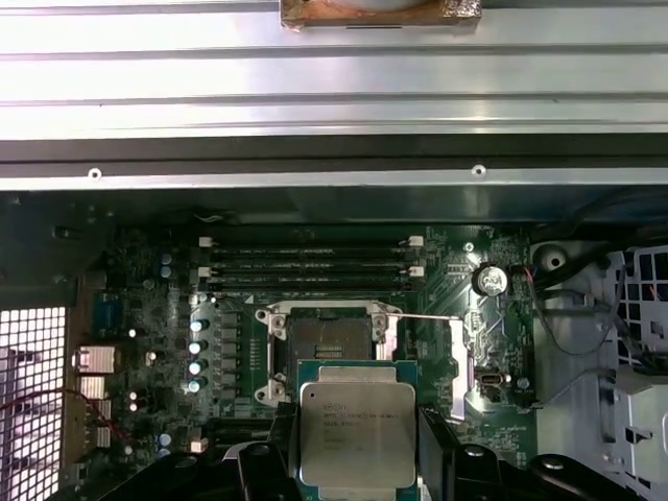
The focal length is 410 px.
Query: Who's farther from the camera here, the spot at pixel (72, 418) or the cpu near (356, 433)?
Result: That would be the spot at pixel (72, 418).
Query: what is distance between the spot at pixel (85, 256) and the cpu near (356, 433)
Use centimetres.
Result: Somewhere around 18.8 cm.
Query: Does the spot at pixel (184, 42) fall at a range of less than 80 cm from the camera? Write 1 for yes and 0 for no.
Result: 1
Query: How far does the spot at pixel (25, 236) lie from the point of view of this shot (centimetres)?
Result: Depth: 19.2 cm.
Query: So how far away from us is the spot at pixel (519, 135) in this picture (centimetres)?
Result: It's 14.4 cm away.
